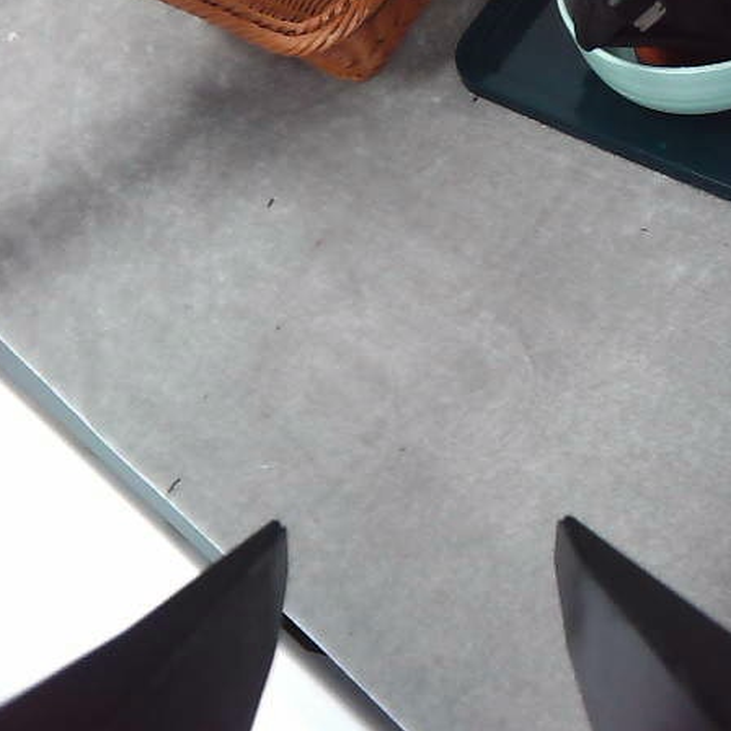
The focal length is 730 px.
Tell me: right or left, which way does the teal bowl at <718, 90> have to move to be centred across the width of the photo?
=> Left
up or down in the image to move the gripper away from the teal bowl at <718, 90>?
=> Down
